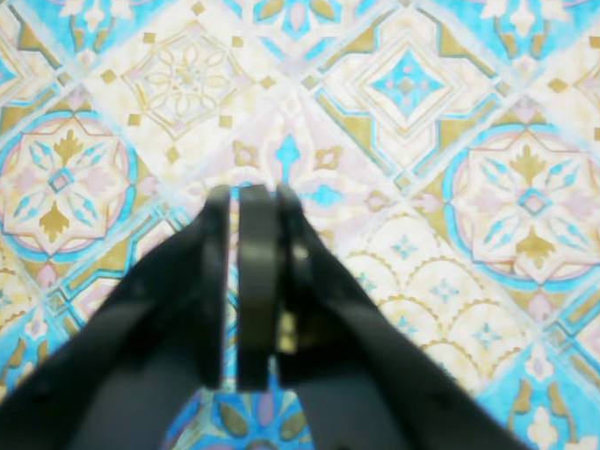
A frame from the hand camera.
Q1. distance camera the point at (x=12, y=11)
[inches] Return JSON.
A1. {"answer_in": 11}

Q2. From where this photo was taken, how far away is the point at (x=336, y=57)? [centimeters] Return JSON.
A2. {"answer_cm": 27}

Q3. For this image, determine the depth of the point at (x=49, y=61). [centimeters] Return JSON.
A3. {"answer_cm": 27}

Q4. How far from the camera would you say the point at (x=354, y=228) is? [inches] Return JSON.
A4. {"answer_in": 10}

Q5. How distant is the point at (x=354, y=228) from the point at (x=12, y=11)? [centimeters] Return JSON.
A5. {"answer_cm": 24}

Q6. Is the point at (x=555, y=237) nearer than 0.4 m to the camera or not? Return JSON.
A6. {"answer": true}

